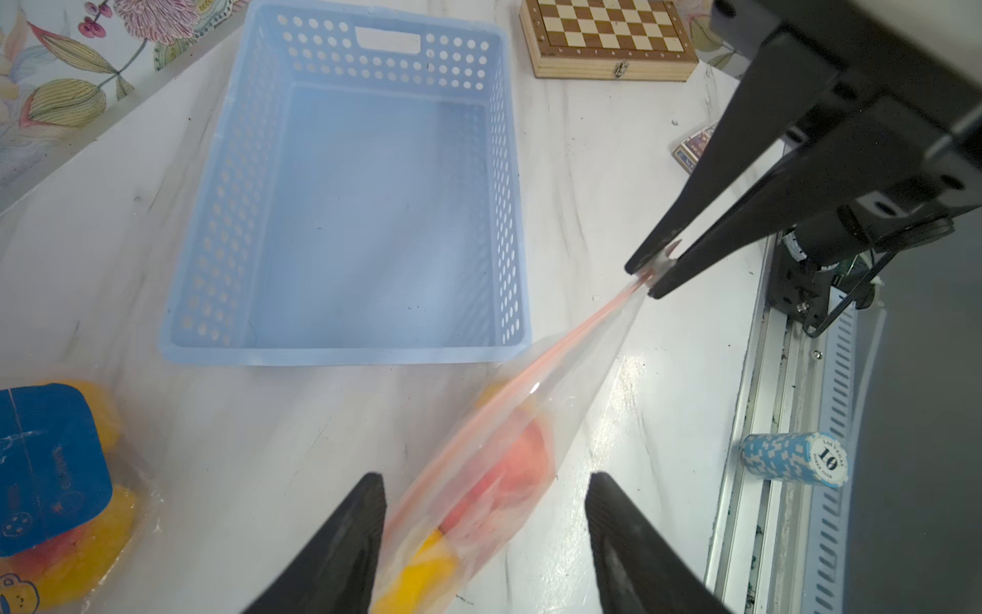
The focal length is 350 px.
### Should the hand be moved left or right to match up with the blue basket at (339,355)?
left

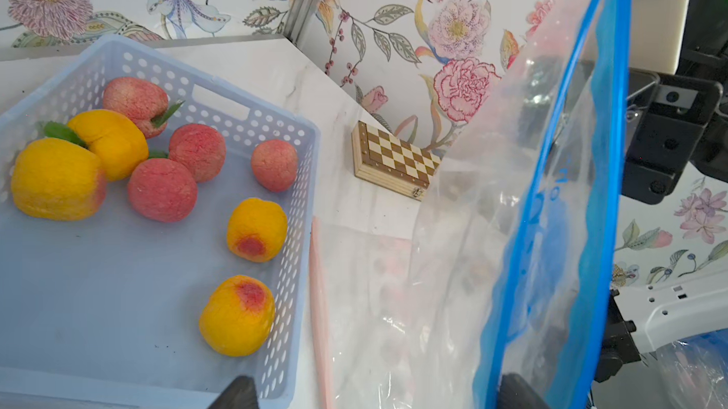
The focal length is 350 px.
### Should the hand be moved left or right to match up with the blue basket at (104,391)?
left

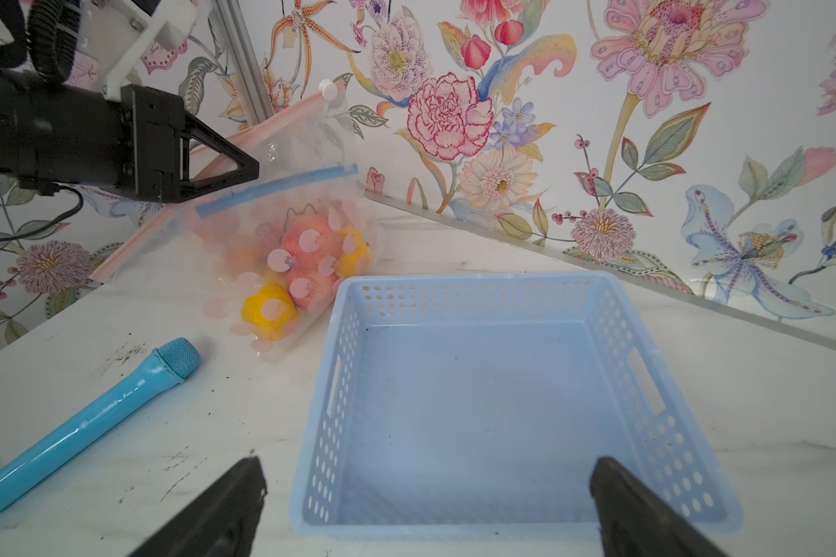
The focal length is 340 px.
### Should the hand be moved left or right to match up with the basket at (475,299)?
right

